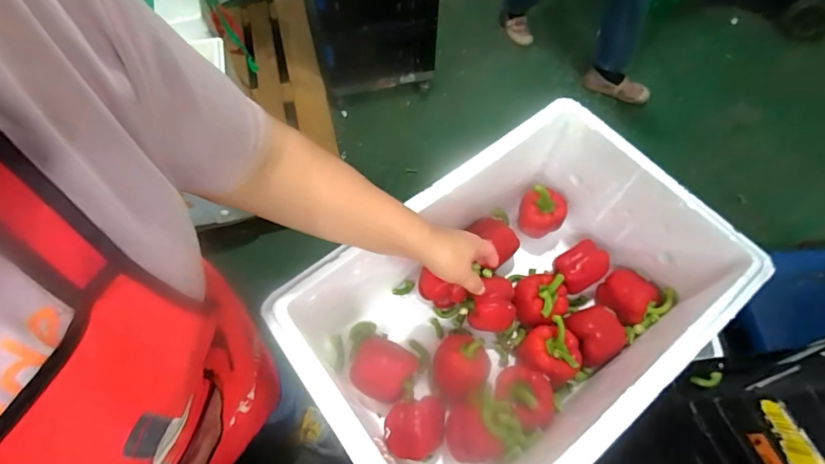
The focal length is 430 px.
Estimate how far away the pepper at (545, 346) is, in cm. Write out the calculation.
Edge pixels: (533, 328), (570, 380)
Physical size ≈ 9.6 cm
Apparent size = √((570 - 533)² + (380 - 328)²) = 64 px
Depth = focal length · physical size / apparent size = 430 · 9.6 / 64 = 64.5 cm
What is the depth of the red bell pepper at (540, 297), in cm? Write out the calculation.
Edge pixels: (513, 300), (567, 300)
Physical size ≈ 8.7 cm
Apparent size = 567 - 513 = 54 px
Depth = focal length · physical size / apparent size = 430 · 8.7 / 54 = 69.3 cm
